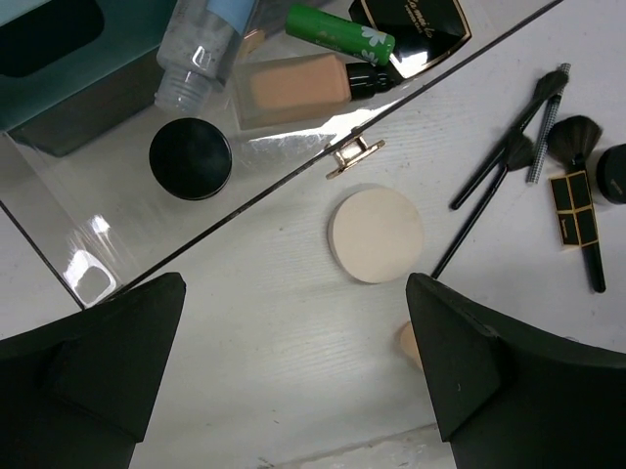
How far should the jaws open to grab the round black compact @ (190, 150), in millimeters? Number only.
44
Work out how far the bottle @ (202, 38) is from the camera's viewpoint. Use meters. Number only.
0.205
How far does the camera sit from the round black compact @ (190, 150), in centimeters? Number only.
21.2
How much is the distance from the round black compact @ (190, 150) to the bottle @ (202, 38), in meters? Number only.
0.061
